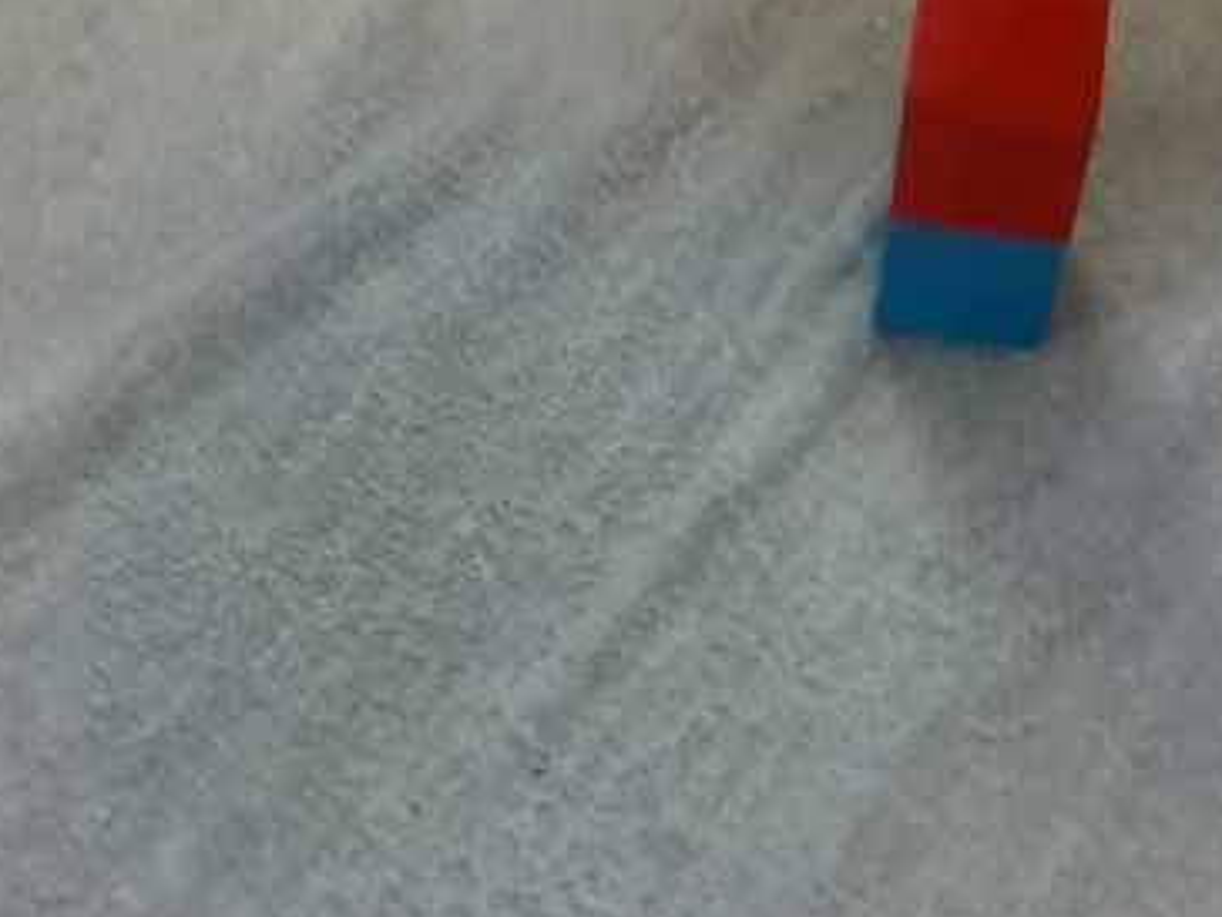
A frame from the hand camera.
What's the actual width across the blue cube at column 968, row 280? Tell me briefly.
About 38mm, judging by the image.
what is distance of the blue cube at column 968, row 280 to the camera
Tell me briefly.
That's 447mm.
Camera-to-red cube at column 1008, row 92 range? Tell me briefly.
Somewhere near 407mm.
